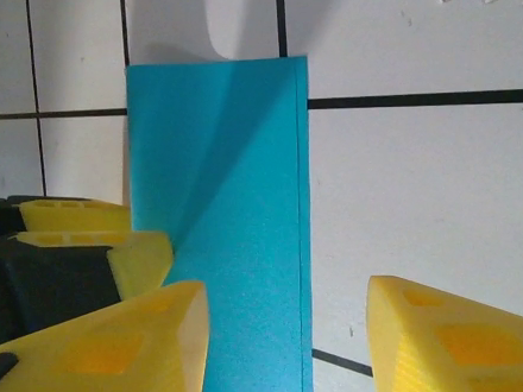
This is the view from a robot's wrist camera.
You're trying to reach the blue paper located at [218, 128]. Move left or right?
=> Left
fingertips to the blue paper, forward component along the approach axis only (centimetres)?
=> 11.7 centimeters
